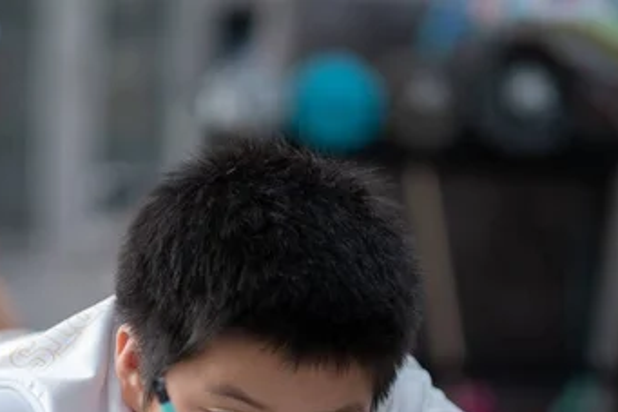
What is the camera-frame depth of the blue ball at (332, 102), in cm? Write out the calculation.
Edges: (337, 51), (337, 153)
Physical span across the line of sight ~ 15.2 cm
Span in the image = 153 - 51 = 102 px
Focal length ~ 3060 px
Distance from the camera = focal length * physical span / span in the image = 3060 * 15.2 / 102 = 456.0 cm
